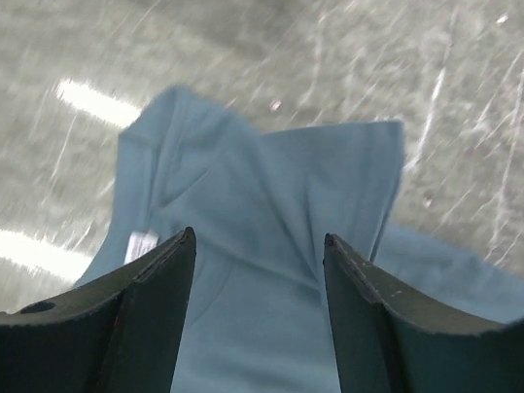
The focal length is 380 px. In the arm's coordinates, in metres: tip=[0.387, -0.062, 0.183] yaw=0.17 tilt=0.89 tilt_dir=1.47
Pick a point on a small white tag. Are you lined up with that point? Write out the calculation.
Small white tag: at (142, 243)
Going straight down, the gripper lands at: (203, 209)
Error right in the image ≈ -0.048 m
Error up in the image ≈ -0.026 m
Image right, in the arm's axes = (cos(yaw), sin(yaw)) = (cos(0.17), sin(0.17)) = (0.986, 0.169)
Image up, in the arm's axes = (-sin(yaw), cos(yaw)) = (-0.169, 0.986)
Move = error right × image right + error up × image up = -0.048 × (0.986, 0.169) + (-0.026) × (-0.169, 0.986) = (-0.043, -0.034) m
New position = tip + move = (0.387, -0.062) + (-0.043, -0.034) = (0.344, -0.096) m
Distance to move = √((-0.043)² + (-0.034)²) = 0.055 m
Lined up (within 0.02 m)? 0.055 ≥ 0.02, so no
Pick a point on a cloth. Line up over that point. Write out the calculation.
Cloth: at (261, 197)
Going straight down, the gripper lands at: (203, 209)
Error right in the image ≈ 0.047 m
Error up in the image ≈ 0.009 m
Image right, in the arm's axes = (cos(yaw), sin(yaw)) = (cos(0.17), sin(0.17)) = (0.986, 0.169)
Image up, in the arm's axes = (-sin(yaw), cos(yaw)) = (-0.169, 0.986)
Move = error right × image right + error up × image up = 0.047 × (0.986, 0.169) + 0.009 × (-0.169, 0.986) = (0.045, 0.017) m
New position = tip + move = (0.387, -0.062) + (0.045, 0.017) = (0.432, -0.045) m
Distance to move = √(0.045² + 0.017²) = 0.048 m
Already lined up (within 0.02 m)? 0.048 ≥ 0.02, so no
